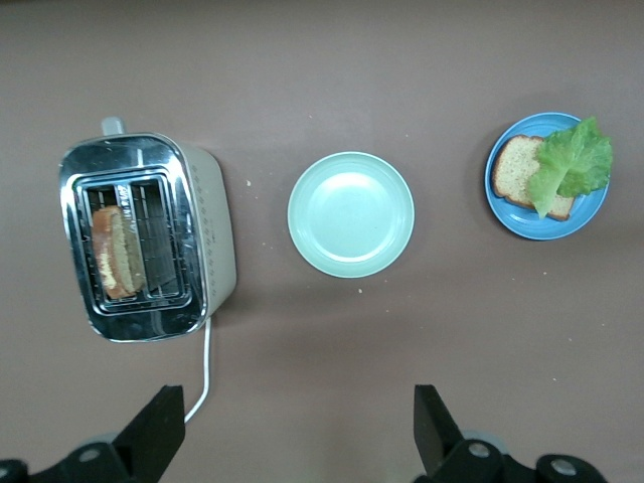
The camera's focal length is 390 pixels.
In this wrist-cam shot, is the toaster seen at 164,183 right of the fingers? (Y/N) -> N
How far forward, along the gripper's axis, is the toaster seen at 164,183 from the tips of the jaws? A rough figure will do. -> Roughly 12 in ahead of the tips.
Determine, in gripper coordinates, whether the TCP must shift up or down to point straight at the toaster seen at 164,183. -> Move the gripper up.
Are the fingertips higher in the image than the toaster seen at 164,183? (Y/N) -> N.
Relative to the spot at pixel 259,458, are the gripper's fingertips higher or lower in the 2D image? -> The gripper's fingertips are higher in the 2D image.
